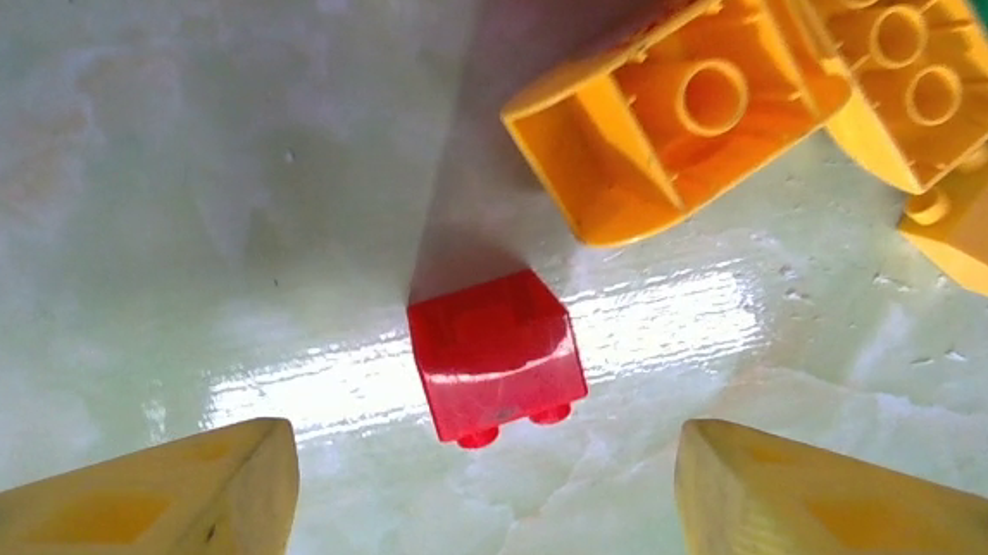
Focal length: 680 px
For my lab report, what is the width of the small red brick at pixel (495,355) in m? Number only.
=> 0.032
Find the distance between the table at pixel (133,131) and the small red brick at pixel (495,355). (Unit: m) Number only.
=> 0.090
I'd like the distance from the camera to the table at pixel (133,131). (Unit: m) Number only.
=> 0.144
